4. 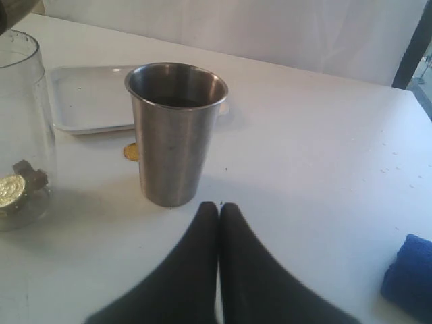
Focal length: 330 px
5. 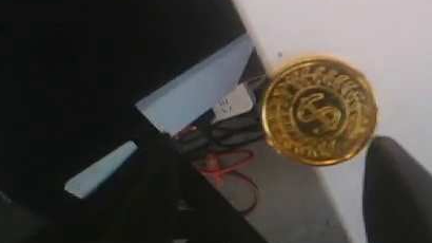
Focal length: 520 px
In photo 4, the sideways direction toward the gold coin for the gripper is left.
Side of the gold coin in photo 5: right.
